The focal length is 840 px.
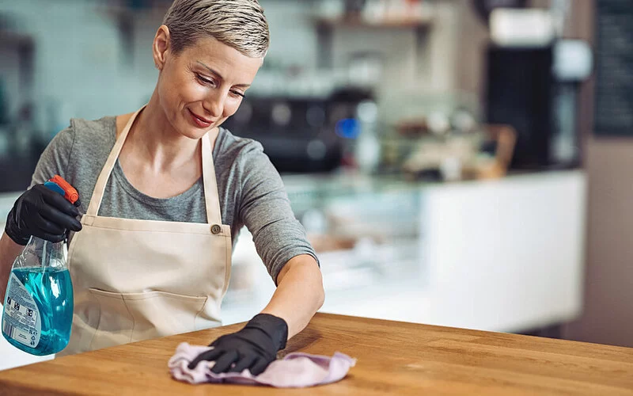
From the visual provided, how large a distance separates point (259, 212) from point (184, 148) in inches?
8.6

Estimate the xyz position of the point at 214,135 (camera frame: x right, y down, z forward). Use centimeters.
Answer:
(-22, -13, 178)

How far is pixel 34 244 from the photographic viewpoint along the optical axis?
1533 mm

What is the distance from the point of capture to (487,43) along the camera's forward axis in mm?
5547

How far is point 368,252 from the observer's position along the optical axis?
365 centimetres

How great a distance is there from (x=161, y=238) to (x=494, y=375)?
72cm

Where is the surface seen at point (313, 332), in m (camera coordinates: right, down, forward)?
(-0.01, 0.25, 1.54)

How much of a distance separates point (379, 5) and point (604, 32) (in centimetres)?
144

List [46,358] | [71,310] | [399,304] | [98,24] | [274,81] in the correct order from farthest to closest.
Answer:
[274,81], [98,24], [399,304], [46,358], [71,310]

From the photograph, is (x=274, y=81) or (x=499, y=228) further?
(x=274, y=81)

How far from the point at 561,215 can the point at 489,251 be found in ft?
2.40

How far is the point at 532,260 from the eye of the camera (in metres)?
4.57

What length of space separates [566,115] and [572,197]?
621mm

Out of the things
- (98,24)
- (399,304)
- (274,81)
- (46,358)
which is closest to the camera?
(46,358)

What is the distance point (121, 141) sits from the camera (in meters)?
1.71

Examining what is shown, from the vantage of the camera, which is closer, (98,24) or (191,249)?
(191,249)

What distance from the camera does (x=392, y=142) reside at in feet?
15.2

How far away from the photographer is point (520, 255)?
4.48 meters

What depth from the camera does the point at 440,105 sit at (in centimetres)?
507

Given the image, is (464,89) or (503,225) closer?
(503,225)

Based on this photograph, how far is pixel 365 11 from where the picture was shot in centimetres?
553

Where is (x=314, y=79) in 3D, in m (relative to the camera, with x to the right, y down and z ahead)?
(-0.01, -0.79, 5.60)

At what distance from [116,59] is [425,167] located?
6.11ft
